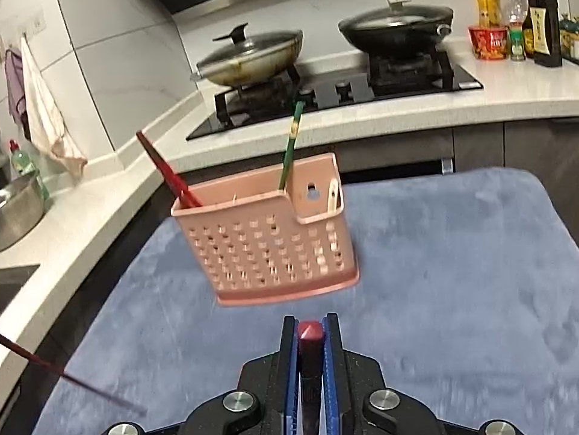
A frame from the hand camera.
Grasp planning: width of the pink perforated utensil basket at pixel (277, 241)?
178 mm or so.

Distance, the blue mat at pixel (460, 314) to the red chopstick at pixel (168, 178)?
approx 360 mm

